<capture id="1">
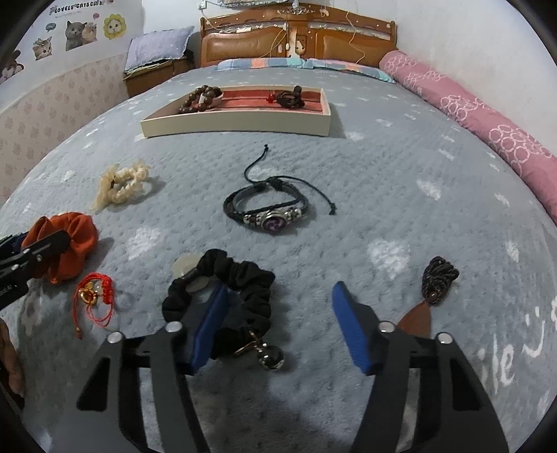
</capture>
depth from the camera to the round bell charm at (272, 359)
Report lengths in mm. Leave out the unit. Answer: 88
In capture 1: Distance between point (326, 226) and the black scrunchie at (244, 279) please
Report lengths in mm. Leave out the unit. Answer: 84
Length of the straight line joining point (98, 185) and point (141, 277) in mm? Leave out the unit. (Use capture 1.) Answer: 205
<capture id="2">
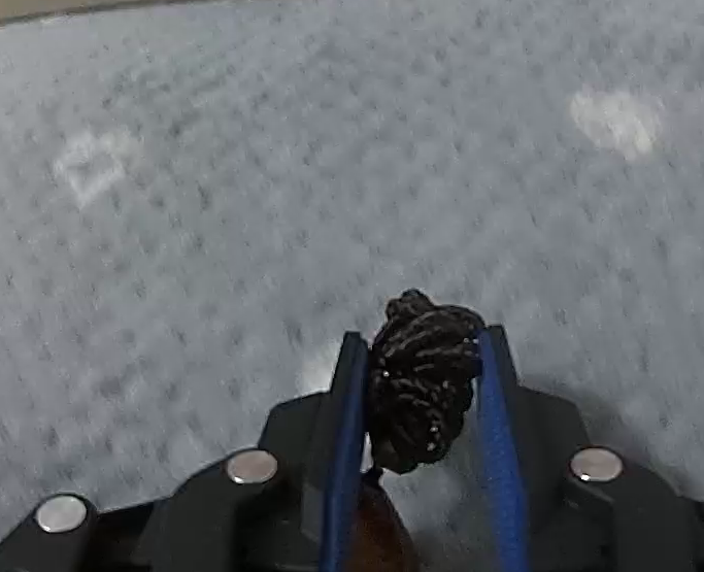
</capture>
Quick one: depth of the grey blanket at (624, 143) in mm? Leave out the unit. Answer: 201
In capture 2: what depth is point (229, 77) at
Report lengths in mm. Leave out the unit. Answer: 250
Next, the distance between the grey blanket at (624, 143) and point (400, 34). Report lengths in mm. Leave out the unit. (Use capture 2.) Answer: 109
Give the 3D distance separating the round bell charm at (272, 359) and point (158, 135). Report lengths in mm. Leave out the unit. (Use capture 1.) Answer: 386
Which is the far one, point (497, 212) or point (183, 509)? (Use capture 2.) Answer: point (497, 212)
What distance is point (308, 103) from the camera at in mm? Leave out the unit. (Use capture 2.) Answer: 235
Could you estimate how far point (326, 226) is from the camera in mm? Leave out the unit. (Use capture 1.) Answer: 168
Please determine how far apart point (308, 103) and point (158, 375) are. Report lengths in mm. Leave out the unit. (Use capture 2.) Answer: 120
